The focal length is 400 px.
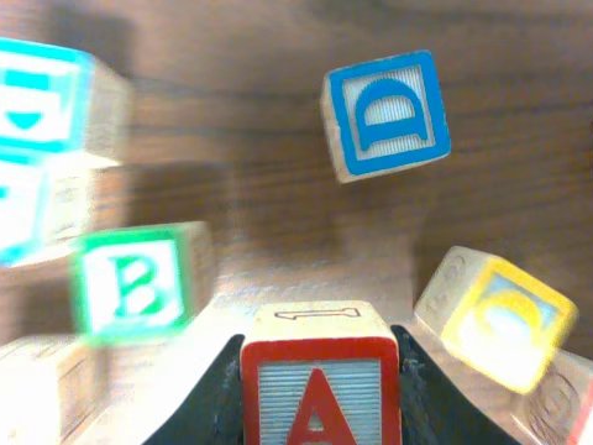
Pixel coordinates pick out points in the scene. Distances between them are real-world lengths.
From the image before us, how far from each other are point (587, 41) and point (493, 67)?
3.6 cm

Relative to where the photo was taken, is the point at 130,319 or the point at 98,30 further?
the point at 98,30

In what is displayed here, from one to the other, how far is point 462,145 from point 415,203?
0.027 metres

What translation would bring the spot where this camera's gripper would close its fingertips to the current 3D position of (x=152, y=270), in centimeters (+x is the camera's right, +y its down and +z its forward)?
(-4.3, -2.1, 1.8)

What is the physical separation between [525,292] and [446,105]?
0.227ft

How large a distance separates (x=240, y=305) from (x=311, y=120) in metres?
0.071

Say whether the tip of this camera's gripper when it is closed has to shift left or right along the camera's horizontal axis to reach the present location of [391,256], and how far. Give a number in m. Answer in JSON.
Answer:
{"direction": "right", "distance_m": 0.031}

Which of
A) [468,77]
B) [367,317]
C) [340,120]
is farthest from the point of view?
[468,77]

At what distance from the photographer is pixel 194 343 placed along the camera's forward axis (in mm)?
145

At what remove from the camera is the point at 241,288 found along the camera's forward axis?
14.4 centimetres

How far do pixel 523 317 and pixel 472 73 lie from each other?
8.5 cm

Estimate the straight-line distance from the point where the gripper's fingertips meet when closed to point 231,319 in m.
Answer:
0.056

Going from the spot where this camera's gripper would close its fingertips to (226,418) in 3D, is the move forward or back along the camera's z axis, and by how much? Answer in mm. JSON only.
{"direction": "back", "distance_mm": 28}

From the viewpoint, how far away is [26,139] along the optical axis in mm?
112

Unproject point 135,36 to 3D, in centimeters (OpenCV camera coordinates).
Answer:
(-5.7, -6.5, 14.2)

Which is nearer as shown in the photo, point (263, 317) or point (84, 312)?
point (263, 317)

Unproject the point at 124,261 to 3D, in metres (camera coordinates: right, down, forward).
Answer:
(-0.048, 0.011, 0.113)

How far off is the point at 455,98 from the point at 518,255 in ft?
0.201

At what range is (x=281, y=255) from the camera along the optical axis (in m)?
0.144

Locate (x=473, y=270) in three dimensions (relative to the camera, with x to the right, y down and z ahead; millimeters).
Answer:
(52, 14, 116)

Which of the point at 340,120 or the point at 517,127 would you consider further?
the point at 517,127

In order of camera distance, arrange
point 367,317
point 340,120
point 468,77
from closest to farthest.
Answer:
point 367,317, point 340,120, point 468,77

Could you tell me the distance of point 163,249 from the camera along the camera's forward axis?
0.371ft

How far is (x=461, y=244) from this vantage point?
143 mm

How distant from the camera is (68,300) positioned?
0.145m

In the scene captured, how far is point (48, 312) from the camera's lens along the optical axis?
14.5cm

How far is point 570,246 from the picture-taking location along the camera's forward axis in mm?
142
